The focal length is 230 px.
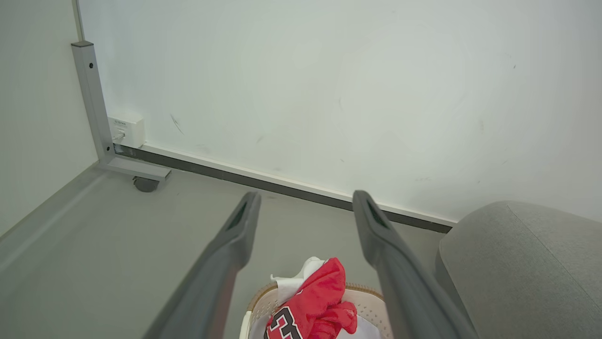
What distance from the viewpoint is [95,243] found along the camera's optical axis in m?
0.526

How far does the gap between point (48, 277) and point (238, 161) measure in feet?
1.731

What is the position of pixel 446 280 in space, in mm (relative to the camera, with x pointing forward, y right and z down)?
(616, 395, 274)

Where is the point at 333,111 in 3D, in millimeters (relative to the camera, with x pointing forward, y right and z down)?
(668, 93, -199)

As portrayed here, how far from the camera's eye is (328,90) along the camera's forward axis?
633 mm

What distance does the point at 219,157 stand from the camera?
77.4 cm

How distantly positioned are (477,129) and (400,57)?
0.330 m

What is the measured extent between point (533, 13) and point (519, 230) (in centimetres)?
51.3

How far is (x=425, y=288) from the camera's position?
0.197ft

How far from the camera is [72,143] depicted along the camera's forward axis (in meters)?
0.521

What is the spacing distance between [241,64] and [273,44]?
0.101 metres

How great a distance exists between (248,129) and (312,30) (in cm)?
32.5

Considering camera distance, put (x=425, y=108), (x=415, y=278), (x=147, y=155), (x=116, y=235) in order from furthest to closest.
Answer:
(x=147, y=155) → (x=425, y=108) → (x=116, y=235) → (x=415, y=278)

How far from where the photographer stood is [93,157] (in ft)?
1.969

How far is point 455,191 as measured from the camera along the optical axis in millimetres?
806

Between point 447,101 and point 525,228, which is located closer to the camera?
point 525,228

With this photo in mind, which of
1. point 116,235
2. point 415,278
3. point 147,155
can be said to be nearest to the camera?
point 415,278

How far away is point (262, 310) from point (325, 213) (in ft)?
1.562

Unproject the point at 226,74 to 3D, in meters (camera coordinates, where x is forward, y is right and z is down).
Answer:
(0.624, -0.204, -0.289)

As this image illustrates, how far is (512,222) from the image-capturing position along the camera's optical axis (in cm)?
50.0

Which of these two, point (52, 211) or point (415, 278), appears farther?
point (52, 211)

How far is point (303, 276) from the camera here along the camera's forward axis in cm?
43.5

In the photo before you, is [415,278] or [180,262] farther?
[180,262]
